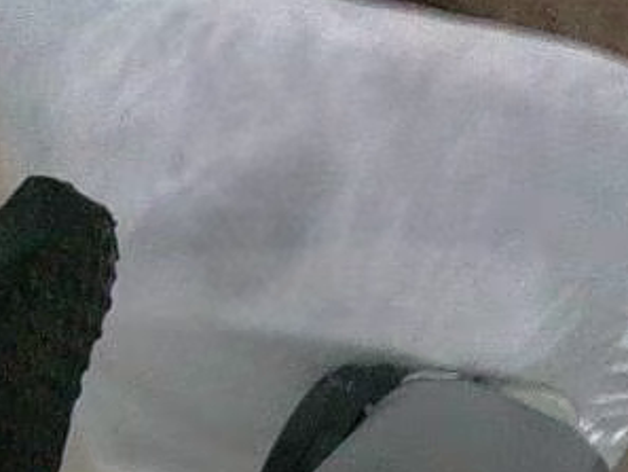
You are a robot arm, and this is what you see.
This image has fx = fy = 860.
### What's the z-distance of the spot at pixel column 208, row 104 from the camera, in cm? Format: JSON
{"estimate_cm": 24.8}

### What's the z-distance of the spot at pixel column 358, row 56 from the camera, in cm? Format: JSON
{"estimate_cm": 24.5}

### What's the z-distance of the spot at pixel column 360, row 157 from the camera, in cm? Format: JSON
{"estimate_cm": 24.2}

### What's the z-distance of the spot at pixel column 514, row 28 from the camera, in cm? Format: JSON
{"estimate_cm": 27.1}

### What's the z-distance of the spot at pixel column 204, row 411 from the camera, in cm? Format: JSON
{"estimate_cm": 32.3}

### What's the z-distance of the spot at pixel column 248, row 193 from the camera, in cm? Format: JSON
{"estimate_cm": 25.1}

